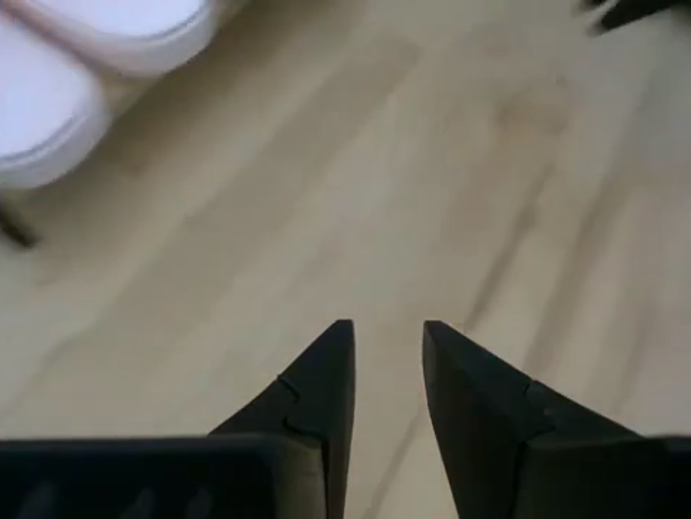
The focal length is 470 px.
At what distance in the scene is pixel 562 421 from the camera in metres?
0.061

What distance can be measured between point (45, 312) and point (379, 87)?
28.9 cm

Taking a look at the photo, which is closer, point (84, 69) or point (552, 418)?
point (552, 418)

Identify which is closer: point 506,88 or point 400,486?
point 400,486

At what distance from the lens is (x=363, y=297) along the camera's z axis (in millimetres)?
309

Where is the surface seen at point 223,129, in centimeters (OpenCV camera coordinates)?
(-8.8, -9.4, 33.9)

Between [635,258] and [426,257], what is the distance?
0.596 ft

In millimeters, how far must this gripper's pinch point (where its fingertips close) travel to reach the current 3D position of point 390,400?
190

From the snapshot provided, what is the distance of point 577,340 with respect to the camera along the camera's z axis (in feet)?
1.083

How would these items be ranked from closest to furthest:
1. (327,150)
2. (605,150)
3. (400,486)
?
(400,486) → (327,150) → (605,150)

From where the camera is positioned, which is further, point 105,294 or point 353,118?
point 353,118

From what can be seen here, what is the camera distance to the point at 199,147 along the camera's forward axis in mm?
328

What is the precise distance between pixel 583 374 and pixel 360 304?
16.5 centimetres

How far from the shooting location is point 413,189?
0.352 meters

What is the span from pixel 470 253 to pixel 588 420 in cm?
28.5

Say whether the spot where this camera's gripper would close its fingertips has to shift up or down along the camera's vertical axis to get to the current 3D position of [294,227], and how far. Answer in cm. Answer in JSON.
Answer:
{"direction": "up", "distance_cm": 4.2}

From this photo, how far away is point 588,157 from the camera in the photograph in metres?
0.405

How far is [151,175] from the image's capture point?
313 mm

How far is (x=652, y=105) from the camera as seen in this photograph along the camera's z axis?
17.76 inches

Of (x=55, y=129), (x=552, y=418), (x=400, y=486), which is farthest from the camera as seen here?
(x=400, y=486)

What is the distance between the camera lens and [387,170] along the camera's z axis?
35.4 cm

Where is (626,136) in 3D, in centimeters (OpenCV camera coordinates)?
(26.1, -11.4, 42.6)

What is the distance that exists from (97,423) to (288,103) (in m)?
0.252

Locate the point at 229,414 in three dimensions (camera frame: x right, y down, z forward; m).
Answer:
(-0.066, 0.088, 0.265)

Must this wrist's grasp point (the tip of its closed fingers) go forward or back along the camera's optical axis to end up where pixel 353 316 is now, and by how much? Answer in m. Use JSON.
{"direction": "forward", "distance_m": 0.193}

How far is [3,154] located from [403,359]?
24.1 centimetres

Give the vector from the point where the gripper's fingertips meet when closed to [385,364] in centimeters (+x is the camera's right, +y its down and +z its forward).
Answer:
(1.3, 4.6, 18.5)
